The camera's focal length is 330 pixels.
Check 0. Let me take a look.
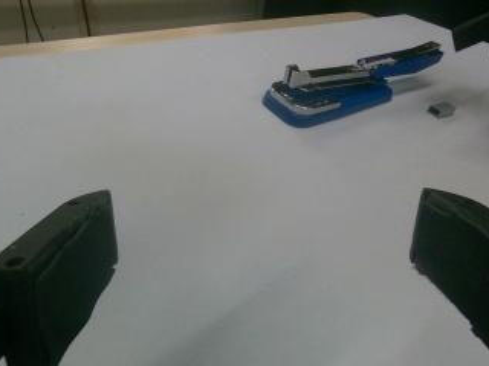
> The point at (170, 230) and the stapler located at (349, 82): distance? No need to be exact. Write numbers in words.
Two hundred nineteen millimetres.
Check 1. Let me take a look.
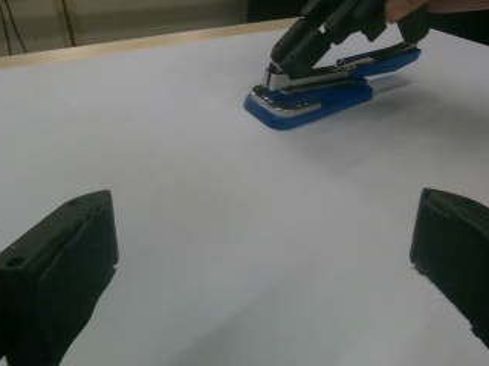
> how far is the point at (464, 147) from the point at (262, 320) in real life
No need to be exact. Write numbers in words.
Two hundred forty-five millimetres.
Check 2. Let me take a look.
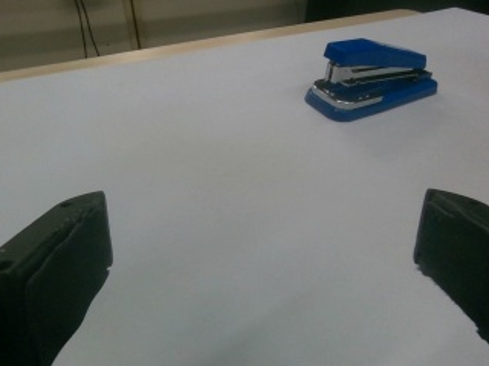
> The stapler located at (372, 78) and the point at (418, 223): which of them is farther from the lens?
The stapler located at (372, 78).
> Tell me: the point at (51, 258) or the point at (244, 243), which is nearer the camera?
The point at (51, 258).
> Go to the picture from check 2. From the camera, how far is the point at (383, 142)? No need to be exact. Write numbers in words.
Two hundred seventy-four millimetres.
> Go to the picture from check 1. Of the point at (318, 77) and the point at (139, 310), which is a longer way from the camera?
The point at (318, 77).
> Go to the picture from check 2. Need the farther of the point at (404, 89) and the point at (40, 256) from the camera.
The point at (404, 89).
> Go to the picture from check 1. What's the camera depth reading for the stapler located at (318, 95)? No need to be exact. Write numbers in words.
Three hundred six millimetres.
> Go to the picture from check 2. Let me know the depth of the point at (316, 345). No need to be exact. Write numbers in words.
One hundred fifty millimetres.
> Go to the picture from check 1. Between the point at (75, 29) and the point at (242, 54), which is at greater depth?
The point at (75, 29).
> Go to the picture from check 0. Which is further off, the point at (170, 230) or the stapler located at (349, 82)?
The stapler located at (349, 82).
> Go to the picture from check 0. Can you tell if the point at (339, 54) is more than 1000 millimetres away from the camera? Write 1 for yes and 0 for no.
0
